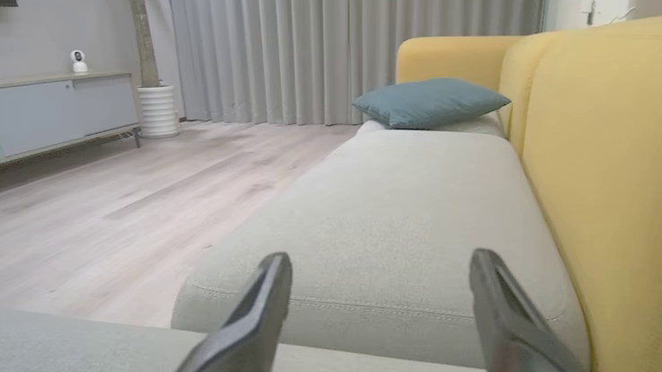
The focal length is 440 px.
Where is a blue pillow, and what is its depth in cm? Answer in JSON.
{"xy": [415, 105], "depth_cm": 157.4}
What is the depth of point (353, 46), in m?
3.472
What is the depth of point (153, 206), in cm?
187.1
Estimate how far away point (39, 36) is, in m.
2.557
